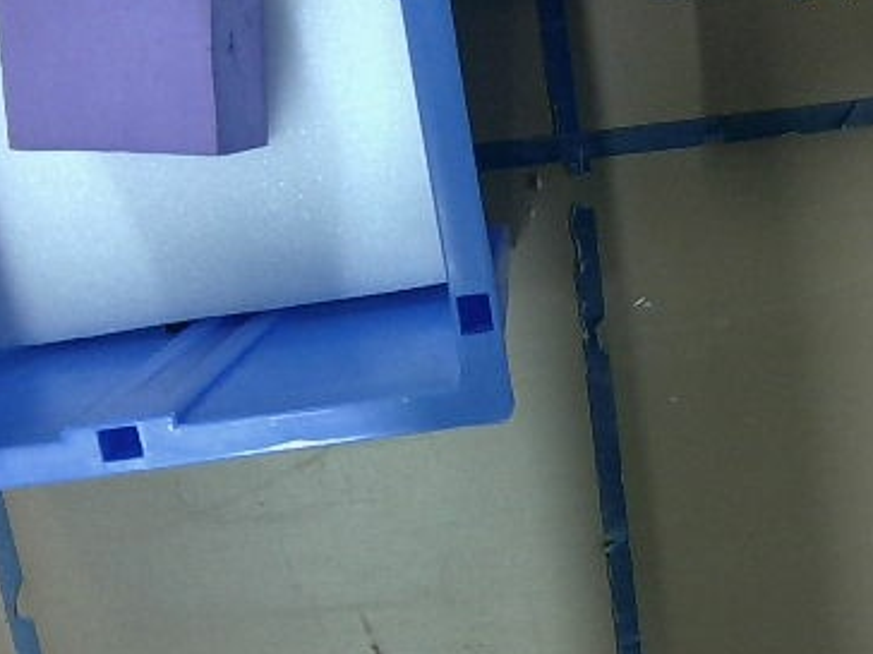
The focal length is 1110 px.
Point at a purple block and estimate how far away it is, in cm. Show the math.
Pixel: (130, 32)
Edges: (1, 44), (262, 44)
Span in pixels = 262 − 1 = 261 px
Real span ≈ 7.5 cm
Distance from the camera = focal length × real span ÷ span in pixels = 1110 × 7.5 ÷ 261 = 31.9 cm
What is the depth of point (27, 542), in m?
0.438
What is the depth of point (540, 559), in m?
0.446
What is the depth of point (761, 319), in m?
0.425
